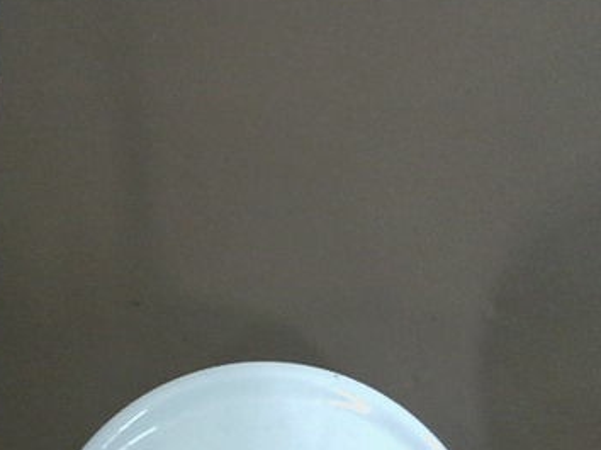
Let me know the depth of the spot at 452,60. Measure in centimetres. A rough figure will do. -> The range from the camera to the spot at 452,60 is 22 cm.
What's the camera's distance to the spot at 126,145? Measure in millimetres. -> The spot at 126,145 sits 207 mm from the camera.
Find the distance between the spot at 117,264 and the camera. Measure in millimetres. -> The camera sees the spot at 117,264 at a depth of 205 mm.
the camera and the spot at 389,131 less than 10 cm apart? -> no
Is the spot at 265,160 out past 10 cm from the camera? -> yes
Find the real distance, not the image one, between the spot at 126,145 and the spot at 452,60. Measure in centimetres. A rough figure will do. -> The distance of the spot at 126,145 from the spot at 452,60 is about 9 cm.
